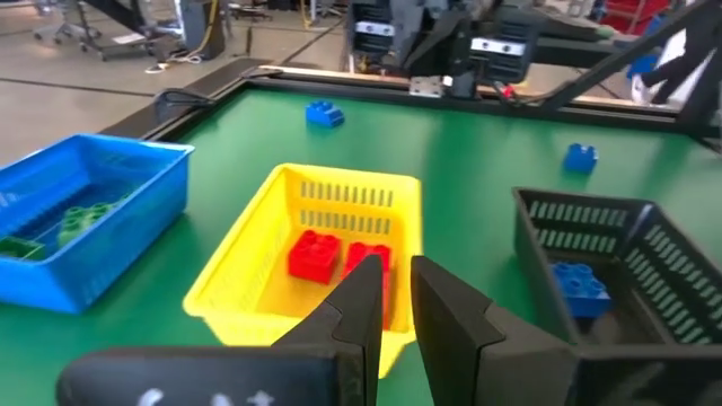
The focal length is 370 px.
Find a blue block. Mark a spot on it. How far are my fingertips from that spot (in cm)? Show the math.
Where the fingertips would meet: pixel (398, 271), depth ~ 11.0 cm
Blue block: pixel (582, 289), depth ~ 24.9 cm
Forward = object depth - fingertip depth = 24.9 - 11.0 = 13.9 cm
Right of the fingertips ~ 14.0 cm
Down from the fingertips ~ 3.7 cm
Distance = sqrt(forward**2 + right**2 + down**2) = sqrt(13.9**2 + 14.0**2 + 3.7**2) = 20.1 cm
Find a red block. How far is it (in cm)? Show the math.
Pixel: (317, 248)
Edge pixels: (307, 279), (319, 233)
Size in pixels = sqrt((319 - 307)**2 + (279 - 233)**2) = 48 px
Real size ~ 3.7 cm
Distance from the camera = focal length * real size / size in pixels = 370 * 3.7 / 48 = 28.5 cm
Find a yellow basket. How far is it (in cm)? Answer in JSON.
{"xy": [354, 204], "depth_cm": 30.0}
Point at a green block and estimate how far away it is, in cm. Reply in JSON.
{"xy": [20, 248], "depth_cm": 24.6}
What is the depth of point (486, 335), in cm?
6.0
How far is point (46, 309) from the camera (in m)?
0.236
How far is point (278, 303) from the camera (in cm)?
24.9
